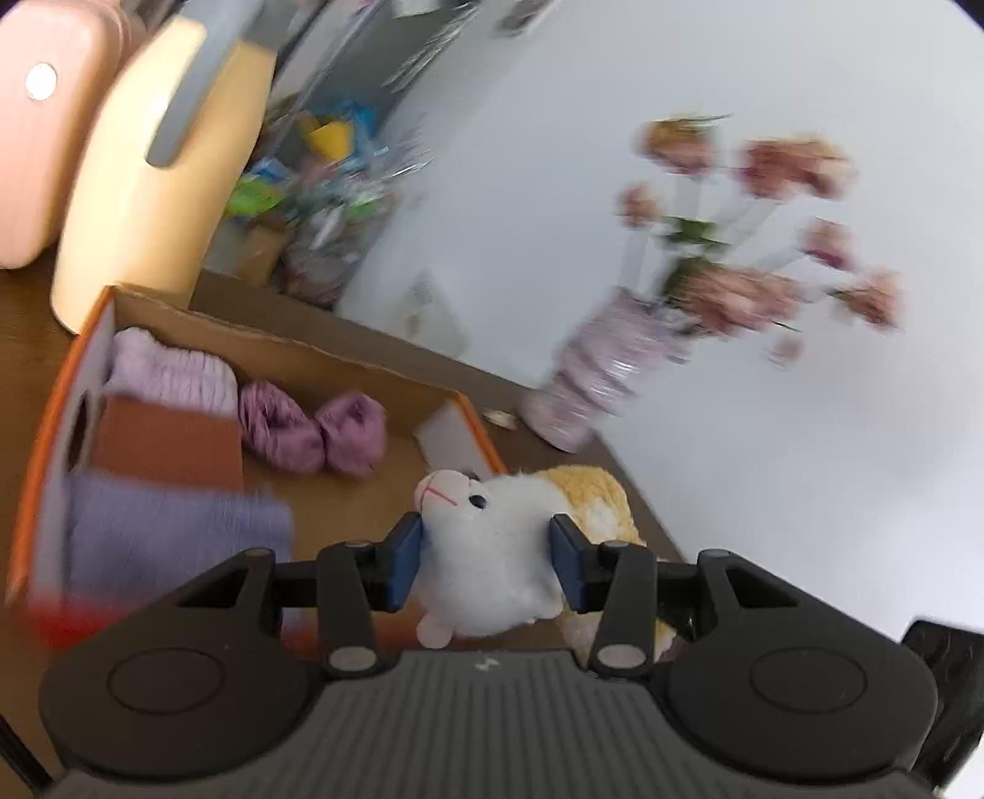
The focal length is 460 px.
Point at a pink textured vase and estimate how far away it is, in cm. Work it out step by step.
Pixel: (603, 364)
Edge pixels: (537, 434), (663, 308)
Apparent size = sqrt((663 - 537)^2 + (434 - 308)^2) = 178 px
Physical size: about 25.2 cm
Depth = focal length * physical size / apparent size = 460 * 25.2 / 178 = 65.1 cm
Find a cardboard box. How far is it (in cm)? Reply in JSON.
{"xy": [435, 428], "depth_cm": 44.7}
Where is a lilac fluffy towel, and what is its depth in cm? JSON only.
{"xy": [148, 370], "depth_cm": 23.8}
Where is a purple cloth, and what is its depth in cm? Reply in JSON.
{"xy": [278, 431], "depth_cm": 29.9}
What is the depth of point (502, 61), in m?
1.577
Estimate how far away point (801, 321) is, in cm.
61.4
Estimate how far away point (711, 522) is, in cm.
67.3
